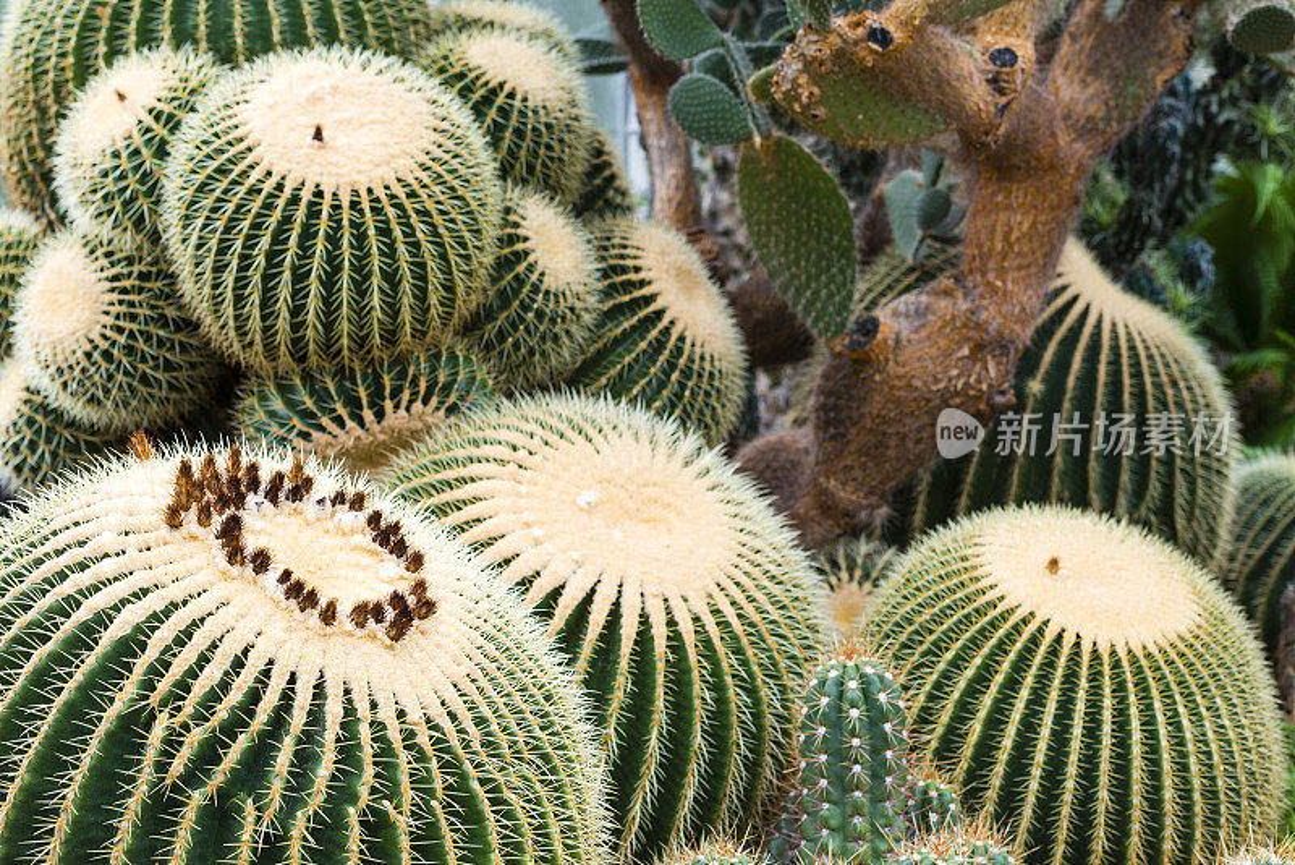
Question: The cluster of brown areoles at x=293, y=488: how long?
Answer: Around 19.0 cm long.

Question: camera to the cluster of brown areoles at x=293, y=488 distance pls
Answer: Roughly 122.2 cm.

